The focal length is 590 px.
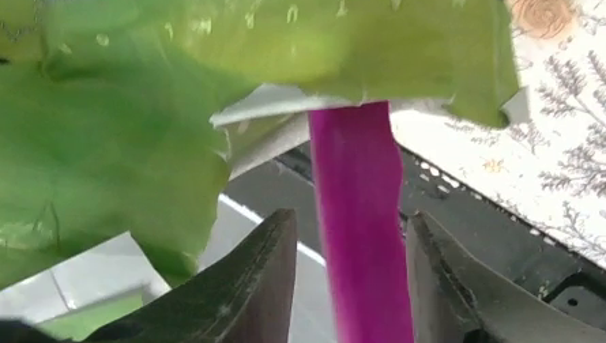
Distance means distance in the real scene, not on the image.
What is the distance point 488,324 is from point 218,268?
0.159ft

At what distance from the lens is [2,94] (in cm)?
18.5

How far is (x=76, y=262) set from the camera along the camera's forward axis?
150 mm

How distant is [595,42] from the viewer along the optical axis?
27.7cm

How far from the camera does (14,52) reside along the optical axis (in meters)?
0.21

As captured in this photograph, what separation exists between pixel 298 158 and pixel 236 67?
0.24 metres

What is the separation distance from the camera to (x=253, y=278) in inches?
3.86

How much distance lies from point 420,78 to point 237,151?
0.209ft

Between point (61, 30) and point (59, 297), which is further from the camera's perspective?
point (61, 30)

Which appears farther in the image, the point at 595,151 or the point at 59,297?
the point at 595,151

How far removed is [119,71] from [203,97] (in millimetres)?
32

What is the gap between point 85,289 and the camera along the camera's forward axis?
0.488 ft

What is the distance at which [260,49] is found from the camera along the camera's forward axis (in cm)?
15.4

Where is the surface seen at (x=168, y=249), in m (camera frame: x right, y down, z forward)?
(-0.036, 0.021, 0.163)

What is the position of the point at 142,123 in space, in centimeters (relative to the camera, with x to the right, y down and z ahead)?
(-4.7, -1.4, 17.7)

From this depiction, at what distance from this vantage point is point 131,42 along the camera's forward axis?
0.577 ft

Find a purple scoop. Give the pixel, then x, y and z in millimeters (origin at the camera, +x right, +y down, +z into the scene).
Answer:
(360, 211), at (14, 9, 139)

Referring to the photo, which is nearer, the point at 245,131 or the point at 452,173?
the point at 245,131
